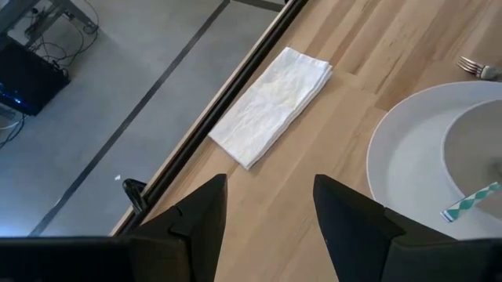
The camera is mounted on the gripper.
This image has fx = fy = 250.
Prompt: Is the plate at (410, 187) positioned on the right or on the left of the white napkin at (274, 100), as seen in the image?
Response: right

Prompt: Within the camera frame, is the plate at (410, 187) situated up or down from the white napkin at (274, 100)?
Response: down

